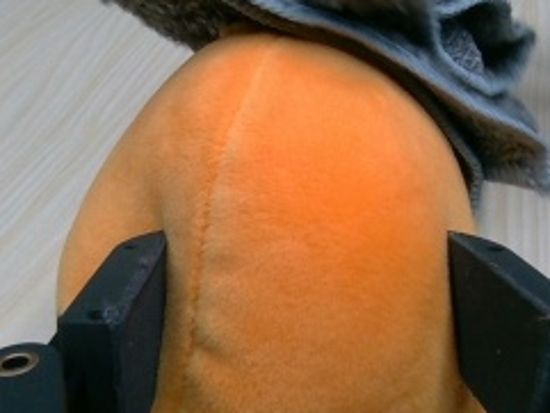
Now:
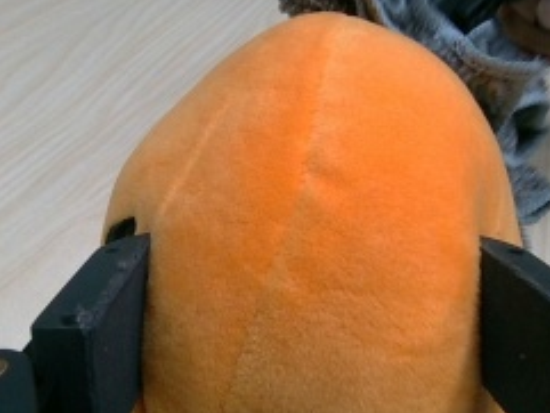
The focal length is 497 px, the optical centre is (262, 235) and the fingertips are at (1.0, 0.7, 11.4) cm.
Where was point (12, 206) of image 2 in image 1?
[13, 230]
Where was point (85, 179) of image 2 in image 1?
[78, 193]
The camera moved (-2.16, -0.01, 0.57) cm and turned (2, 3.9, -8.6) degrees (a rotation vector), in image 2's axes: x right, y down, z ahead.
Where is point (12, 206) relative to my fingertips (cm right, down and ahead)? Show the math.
Match in image 1: (13, 230)
Lens distortion: small
Corrected for the turn = (13, 230) rotated by (-2, -3.9, 8.6) degrees = (-28, 206)
Parallax in x = -28 − 12 = -40 px
Pixels from centre = -28 − 262 = -290 px
Depth = (focal length × move right − pixels from centre × move ahead) / parallax = (497 × (-2.16) − (-290) × 0.57) / (-40) = (-1073.52 − (-165.3)) / (-40) = -908.22 / (-40) = 22.7 cm
Right of the camera = (x − centre x) × depth / focal length = (12 − 262) × 22.7 / 497 = -11.4 cm
Down from the camera = (y − centre y) × depth / focal length = (206 − 235) × 22.7 / 497 = -1.3 cm
Offset = (right, down, depth) − fingertips = (-11.4, -1.3, 22.7) − (1.0, 0.7, 11.4) = (-12.4, -2.0, 11.3) cm
Is that point where the fingertips would close? no
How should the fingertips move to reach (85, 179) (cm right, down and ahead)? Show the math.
Match in image 1: (78, 193)
Lens distortion: small
Corrected for the turn = (78, 193) rotated by (-2, -3.9, 8.6) degrees = (47, 179)
Parallax in x = 47 − 85 = -38 px
Pixels from centre = 47 − 262 = -215 px
Depth = (focal length × move right − pixels from centre × move ahead) / parallax = (497 × (-2.16) − (-215) × 0.57) / (-38) = (-1073.52 − (-122.55)) / (-38) = -950.97 / (-38) = 25.0 cm
Right of the camera = (x − centre x) × depth / focal length = (85 − 262) × 25.0 / 497 = -8.9 cm
Down from the camera = (y − centre y) × depth / focal length = (179 − 235) × 25.0 / 497 = -2.8 cm
Offset = (right, down, depth) − fingertips = (-8.9, -2.8, 25.0) − (1.0, 0.7, 11.4) = (-9.9, -3.5, 13.6) cm
Is that point where the fingertips would close? no
